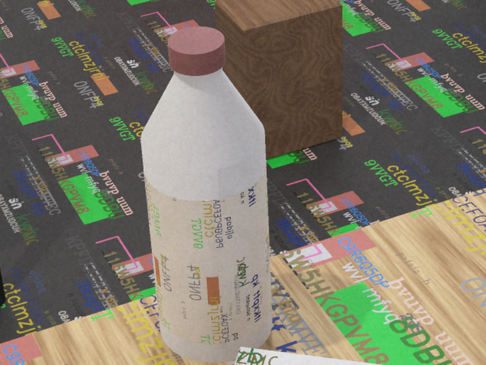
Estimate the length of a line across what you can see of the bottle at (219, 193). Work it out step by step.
Real size ~ 6.7 cm
Edge pixels: (147, 197), (267, 191)
Apparent size = sqrt((267 - 147)**2 + (197 - 191)**2) = 120 px
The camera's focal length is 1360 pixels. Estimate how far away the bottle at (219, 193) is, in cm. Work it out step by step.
Distance from the camera = focal length * real size / apparent size = 1360 * 6.7 / 120 = 75.9 cm
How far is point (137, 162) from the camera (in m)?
2.111
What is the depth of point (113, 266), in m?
1.901
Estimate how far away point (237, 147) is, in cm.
72.7
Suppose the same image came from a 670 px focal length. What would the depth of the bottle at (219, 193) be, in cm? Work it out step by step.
Distance from the camera = focal length * real size / apparent size = 670 * 6.7 / 120 = 37.4 cm
